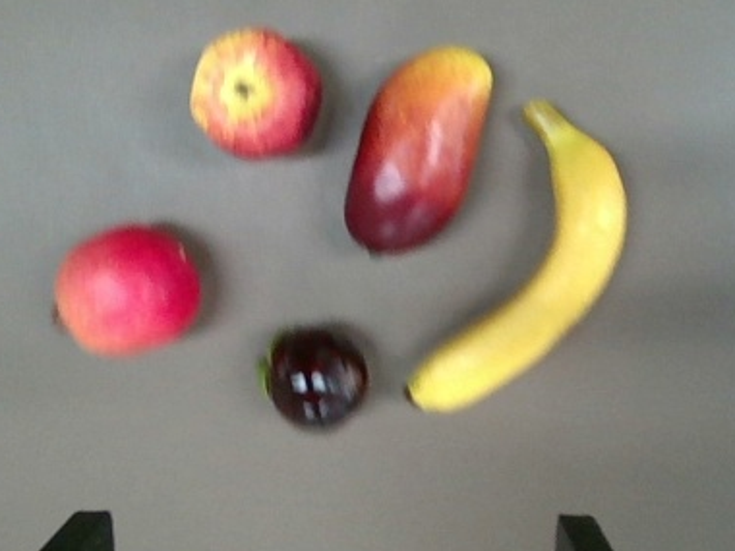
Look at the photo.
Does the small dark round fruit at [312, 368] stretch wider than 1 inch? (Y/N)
Y.

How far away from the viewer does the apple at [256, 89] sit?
About 15.4 inches.

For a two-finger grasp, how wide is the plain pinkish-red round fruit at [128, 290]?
About 3.2 inches.

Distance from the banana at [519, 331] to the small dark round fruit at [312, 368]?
About 4.7 inches.

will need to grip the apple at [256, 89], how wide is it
About 2.6 inches.

